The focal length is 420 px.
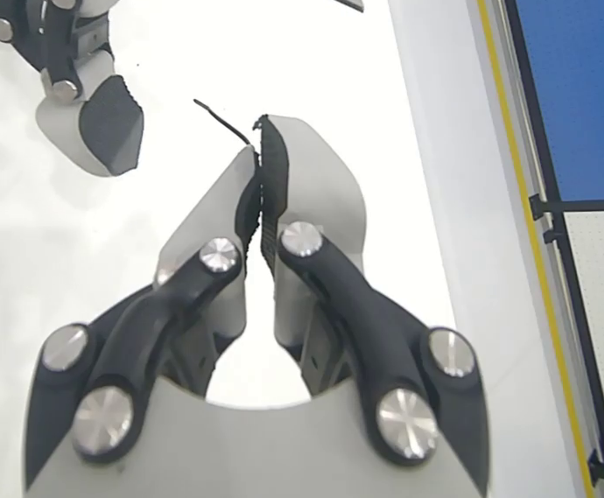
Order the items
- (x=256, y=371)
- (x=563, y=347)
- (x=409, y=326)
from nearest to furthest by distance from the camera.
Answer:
(x=409, y=326)
(x=256, y=371)
(x=563, y=347)

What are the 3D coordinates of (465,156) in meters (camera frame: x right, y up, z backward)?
(0.736, 0.436, -1.792)

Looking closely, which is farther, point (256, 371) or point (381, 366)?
point (256, 371)

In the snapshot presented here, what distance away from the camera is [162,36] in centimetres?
30.7

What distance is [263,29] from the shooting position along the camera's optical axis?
0.375 meters

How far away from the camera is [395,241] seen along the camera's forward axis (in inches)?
20.47

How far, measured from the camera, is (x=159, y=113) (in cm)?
31.4

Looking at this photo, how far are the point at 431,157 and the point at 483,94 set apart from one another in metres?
0.565

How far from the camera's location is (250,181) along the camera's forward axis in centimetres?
10.7

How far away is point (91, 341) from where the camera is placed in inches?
2.99

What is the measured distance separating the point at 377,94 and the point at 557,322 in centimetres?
217.5

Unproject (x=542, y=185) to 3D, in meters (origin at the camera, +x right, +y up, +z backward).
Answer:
(1.240, 0.355, -2.130)

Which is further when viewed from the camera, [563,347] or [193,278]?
[563,347]

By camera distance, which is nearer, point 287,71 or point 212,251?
point 212,251

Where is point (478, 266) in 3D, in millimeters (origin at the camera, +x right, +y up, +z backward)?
(762, -42, -1850)

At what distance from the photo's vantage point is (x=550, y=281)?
2215mm

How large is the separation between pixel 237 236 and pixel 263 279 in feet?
0.990

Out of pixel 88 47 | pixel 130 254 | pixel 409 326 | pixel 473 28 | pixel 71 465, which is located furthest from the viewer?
pixel 473 28

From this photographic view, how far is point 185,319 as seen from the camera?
0.081m

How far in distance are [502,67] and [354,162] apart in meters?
2.005

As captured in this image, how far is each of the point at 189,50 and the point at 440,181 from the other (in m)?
1.525

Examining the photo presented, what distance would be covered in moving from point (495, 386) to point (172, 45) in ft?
6.450

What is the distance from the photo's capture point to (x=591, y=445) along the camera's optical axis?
2.393 metres
